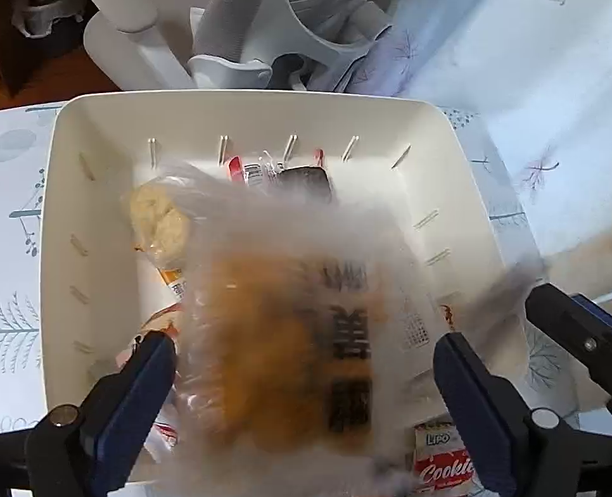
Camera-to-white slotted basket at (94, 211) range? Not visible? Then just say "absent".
27.6 centimetres
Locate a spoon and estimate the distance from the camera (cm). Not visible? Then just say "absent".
absent
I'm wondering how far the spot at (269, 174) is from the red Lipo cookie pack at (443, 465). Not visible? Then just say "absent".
28.2 centimetres
